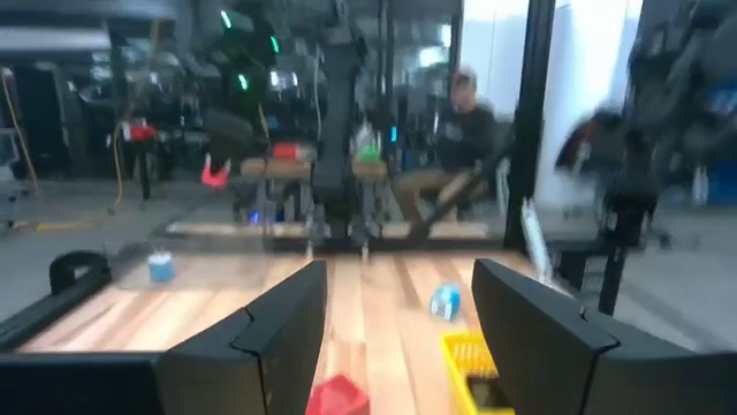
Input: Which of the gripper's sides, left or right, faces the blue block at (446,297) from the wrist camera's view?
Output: right
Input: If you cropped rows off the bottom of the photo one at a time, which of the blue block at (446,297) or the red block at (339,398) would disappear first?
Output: the red block
